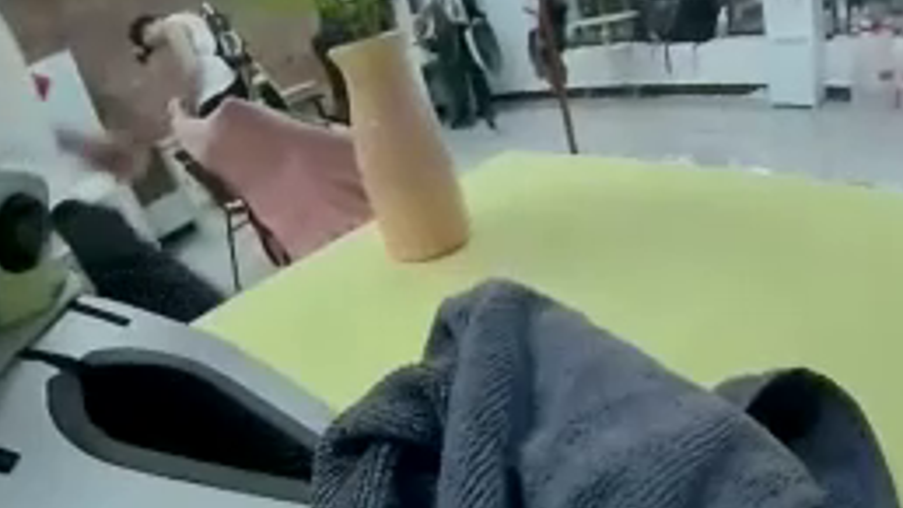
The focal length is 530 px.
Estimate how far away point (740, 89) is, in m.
3.425
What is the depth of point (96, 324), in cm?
10.9
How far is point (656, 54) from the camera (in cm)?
370.3
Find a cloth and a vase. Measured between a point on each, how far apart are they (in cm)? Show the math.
Cloth: at (582, 502), depth ≈ 7.9 cm
Vase: at (404, 159), depth ≈ 27.7 cm
Offset in the image plane ≈ 13.9 cm
Depth offset = 27.7 − 7.9 = 19.8 cm
Straight-line distance = √(offset in the image plane² + depth offset²) = √(13.9² + 19.8²) = 24.2 cm
